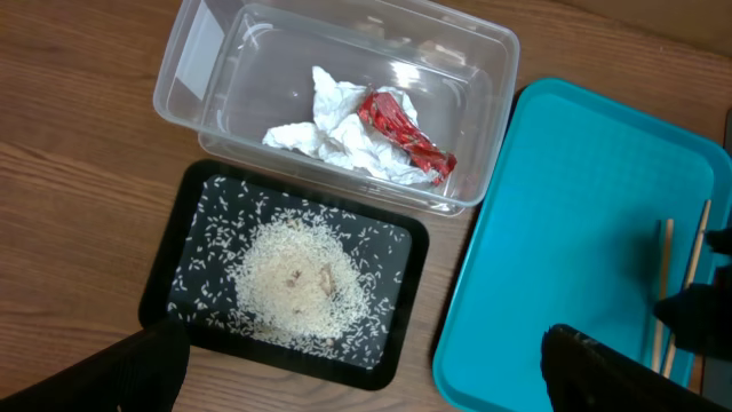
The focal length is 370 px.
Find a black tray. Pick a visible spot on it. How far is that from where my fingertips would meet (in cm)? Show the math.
Where the fingertips would meet: at (363, 338), depth ≈ 9.5 cm
Black tray: at (347, 371), depth ≈ 41.8 cm
Forward = object depth − fingertip depth = 41.8 − 9.5 = 32.3 cm
Right of the fingertips ≈ -2.2 cm
Down from the fingertips ≈ 15.1 cm
Straight-line distance = √(forward² + right² + down²) = √(32.3² + (-2.2)² + 15.1²) = 35.7 cm
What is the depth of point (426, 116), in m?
0.46
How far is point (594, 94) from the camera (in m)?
0.47
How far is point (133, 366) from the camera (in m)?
0.07
